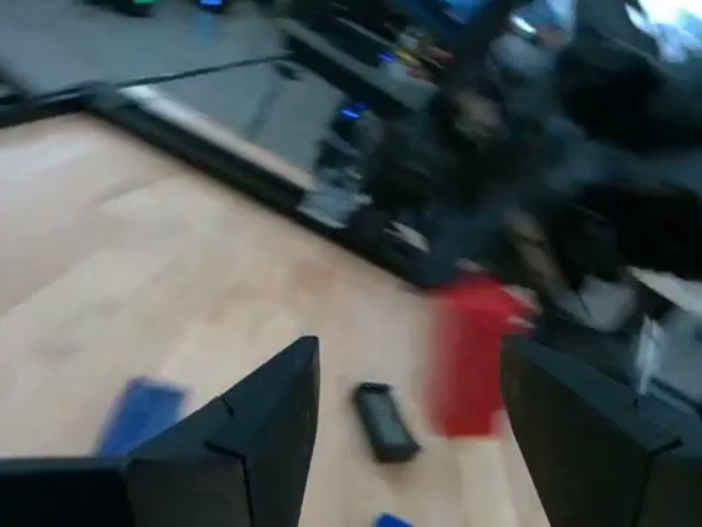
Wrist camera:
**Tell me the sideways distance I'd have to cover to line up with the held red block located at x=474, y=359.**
From here, 3.1 centimeters right.

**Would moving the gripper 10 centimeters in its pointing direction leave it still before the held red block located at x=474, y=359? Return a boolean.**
False

